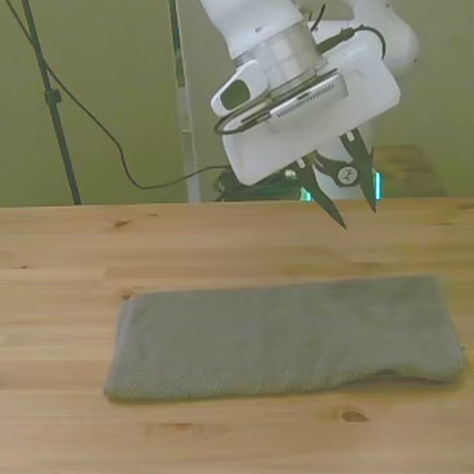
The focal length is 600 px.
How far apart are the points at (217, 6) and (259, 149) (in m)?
0.15
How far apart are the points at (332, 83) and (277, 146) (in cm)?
8.8
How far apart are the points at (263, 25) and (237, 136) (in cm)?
11.7
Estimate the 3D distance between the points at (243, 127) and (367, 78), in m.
0.14
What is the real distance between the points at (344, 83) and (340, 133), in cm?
5.4
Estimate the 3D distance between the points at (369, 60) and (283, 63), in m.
0.10
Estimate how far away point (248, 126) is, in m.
0.65
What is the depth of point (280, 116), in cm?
65.0
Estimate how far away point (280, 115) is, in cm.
65.0
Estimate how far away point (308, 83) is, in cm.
63.0
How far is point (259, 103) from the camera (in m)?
0.63
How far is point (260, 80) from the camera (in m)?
0.61
